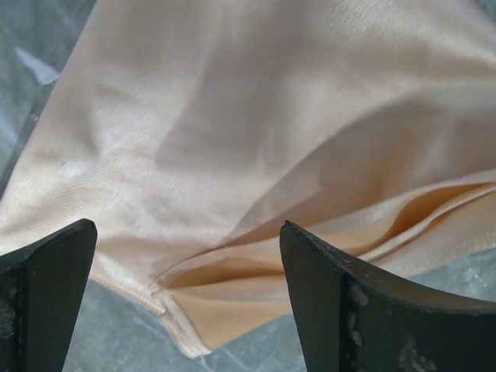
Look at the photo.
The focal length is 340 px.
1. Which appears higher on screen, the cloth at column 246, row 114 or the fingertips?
the cloth at column 246, row 114
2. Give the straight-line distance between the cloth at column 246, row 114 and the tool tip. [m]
0.061
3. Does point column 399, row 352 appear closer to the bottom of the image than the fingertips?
yes
